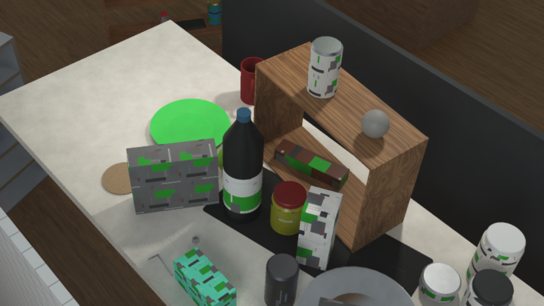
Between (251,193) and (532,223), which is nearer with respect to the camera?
(251,193)

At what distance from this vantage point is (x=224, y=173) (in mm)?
1397

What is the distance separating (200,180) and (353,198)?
374 mm

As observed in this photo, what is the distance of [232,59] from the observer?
7.560 ft

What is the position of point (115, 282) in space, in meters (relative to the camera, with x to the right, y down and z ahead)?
(-0.578, 0.477, 2.370)

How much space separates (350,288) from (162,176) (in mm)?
475

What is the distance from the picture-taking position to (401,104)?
5.775 ft

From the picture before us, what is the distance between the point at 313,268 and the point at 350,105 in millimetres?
365

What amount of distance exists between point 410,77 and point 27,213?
1667 mm

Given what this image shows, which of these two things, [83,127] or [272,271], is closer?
[272,271]

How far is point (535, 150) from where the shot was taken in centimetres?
149.8

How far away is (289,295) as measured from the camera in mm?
1296

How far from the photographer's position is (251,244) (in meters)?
1.45

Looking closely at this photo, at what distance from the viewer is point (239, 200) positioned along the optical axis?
4.685 feet

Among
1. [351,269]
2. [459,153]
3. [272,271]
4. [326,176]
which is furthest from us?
[459,153]

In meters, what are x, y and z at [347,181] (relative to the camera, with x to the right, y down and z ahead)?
(0.186, 0.071, 1.587)

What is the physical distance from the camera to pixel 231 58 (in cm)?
230.3
